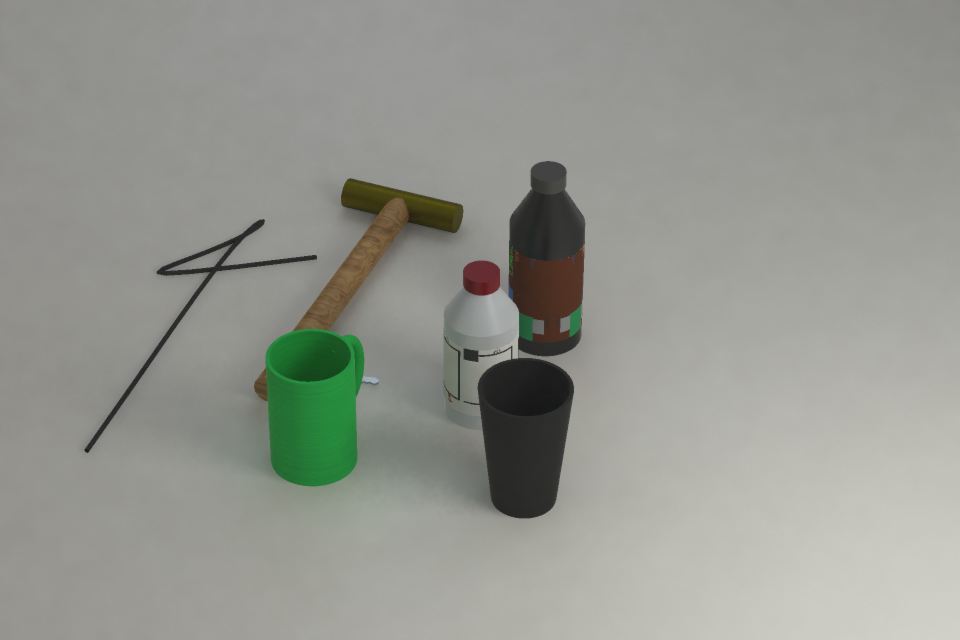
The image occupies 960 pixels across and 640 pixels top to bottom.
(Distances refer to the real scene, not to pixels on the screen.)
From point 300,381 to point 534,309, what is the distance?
0.850 ft

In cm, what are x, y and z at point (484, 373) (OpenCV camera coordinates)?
(0.4, 4.2, 220.2)

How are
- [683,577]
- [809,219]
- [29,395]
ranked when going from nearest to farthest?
[683,577] < [29,395] < [809,219]

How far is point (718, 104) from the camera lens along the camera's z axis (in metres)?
2.714

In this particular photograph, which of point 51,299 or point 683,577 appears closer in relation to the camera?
point 683,577

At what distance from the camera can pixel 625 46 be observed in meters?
2.797

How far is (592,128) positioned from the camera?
2680mm

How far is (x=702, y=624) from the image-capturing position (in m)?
2.141

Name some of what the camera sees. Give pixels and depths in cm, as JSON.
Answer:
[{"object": "cup", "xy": [524, 433], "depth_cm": 216.9}, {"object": "hammer", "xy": [371, 246], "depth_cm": 248.5}]

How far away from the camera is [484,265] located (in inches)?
89.26

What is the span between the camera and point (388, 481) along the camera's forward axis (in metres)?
2.271

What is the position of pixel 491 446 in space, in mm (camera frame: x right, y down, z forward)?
(9, 99, 2198)

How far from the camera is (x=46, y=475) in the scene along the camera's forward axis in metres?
2.274

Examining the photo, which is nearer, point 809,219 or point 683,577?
point 683,577

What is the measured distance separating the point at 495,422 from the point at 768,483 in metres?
0.249

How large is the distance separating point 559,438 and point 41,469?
0.430 metres

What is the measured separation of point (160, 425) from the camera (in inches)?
91.54

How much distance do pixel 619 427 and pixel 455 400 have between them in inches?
5.46
